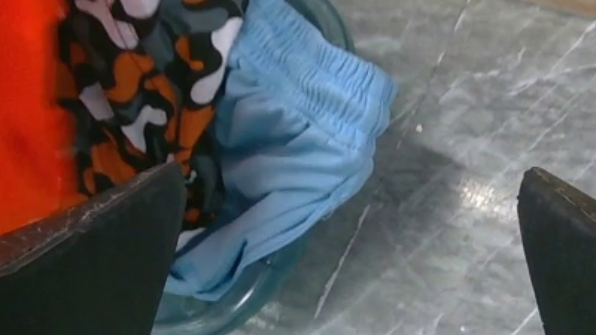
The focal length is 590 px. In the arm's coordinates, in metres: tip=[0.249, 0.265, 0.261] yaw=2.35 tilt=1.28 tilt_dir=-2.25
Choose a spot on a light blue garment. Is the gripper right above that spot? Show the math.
Light blue garment: pixel (304, 106)
Going straight down, the gripper lands at: (502, 277)
Gap right in the image ≈ -0.086 m
Gap up in the image ≈ 0.085 m
Image right, in the arm's axes = (cos(yaw), sin(yaw)) = (cos(2.35), sin(2.35)) = (-0.703, 0.711)
Image up, in the arm's axes = (-sin(yaw), cos(yaw)) = (-0.711, -0.703)
Move = gap right · image right + gap up · image up = -0.086 · (-0.703, 0.711) + 0.085 · (-0.711, -0.703) = (0.000, -0.121) m
Goal = tip + move = (0.249, 0.265) + (0.000, -0.121) = (0.249, 0.144) m
Length of the move = √(0.000² + (-0.121)²) = 0.121 m
Lined up (within 0.02 m)? 0.121 ≥ 0.02, so no
